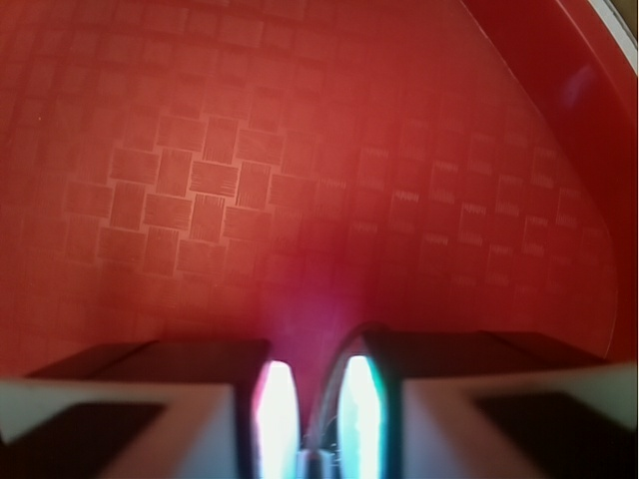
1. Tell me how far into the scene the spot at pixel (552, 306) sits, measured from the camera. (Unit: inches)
3.3 in.
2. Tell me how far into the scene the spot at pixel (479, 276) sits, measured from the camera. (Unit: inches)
3.2 in.
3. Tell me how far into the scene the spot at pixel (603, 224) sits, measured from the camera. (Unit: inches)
3.3 in.
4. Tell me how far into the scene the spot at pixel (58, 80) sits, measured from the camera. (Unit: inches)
2.9 in.
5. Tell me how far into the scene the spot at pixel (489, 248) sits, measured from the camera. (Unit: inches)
3.2 in.
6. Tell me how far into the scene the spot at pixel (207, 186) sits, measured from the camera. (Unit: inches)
3.0 in.
